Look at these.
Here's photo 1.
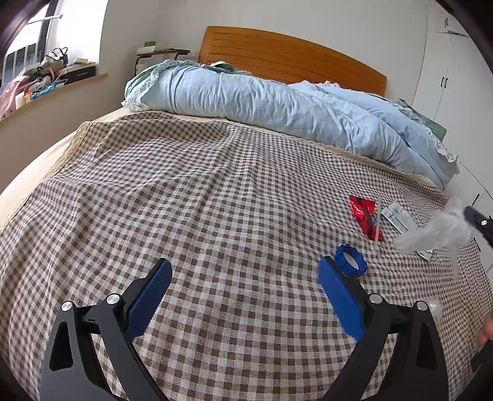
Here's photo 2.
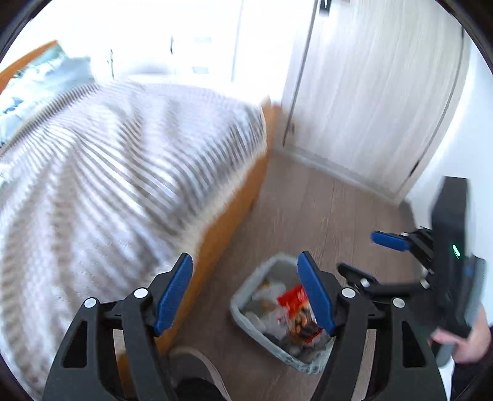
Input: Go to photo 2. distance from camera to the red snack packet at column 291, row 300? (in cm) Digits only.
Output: 41.9
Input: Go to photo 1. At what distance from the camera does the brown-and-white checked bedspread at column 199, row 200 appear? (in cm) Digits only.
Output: 24.8
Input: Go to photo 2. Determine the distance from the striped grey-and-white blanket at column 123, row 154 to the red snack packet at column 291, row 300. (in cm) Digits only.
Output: 45.4
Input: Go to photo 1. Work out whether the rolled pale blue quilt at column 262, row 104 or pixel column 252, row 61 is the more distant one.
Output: pixel column 252, row 61
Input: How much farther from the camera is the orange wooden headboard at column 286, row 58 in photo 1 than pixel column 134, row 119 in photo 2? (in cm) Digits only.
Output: 94.9
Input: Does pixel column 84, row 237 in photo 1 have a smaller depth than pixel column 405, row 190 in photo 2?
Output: yes
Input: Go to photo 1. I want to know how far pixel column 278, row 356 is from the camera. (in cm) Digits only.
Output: 12.2
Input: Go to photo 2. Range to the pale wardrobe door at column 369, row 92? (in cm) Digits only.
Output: 64.2
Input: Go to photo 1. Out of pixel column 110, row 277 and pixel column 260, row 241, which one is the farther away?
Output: pixel column 260, row 241
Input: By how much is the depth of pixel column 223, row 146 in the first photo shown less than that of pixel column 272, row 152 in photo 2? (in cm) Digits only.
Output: 70.1
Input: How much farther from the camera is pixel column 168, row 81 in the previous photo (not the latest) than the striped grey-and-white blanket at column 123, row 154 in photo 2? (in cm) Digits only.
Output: 32.9
